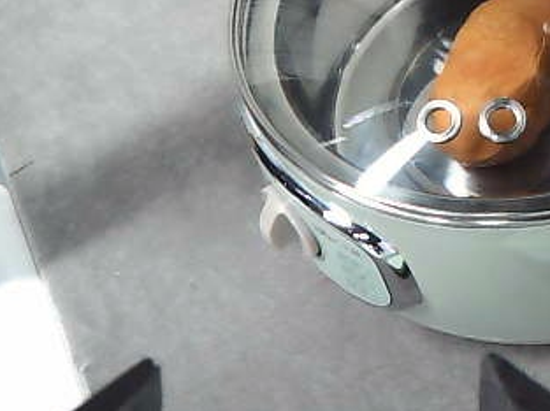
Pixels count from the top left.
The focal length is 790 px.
the surface at (524, 150) depth estimate (cm)	36.5
the surface at (178, 264) depth from viewpoint (cm)	47.0
the surface at (494, 139) behind the surface at (419, 194) (depth) (cm)	5.3
spatial distance the surface at (64, 204) to the surface at (419, 194) (cm)	30.0
nearer to lens (the surface at (315, 385) / the surface at (64, 204))	surface at (315, 385)
the surface at (276, 359) depth value (cm)	42.0
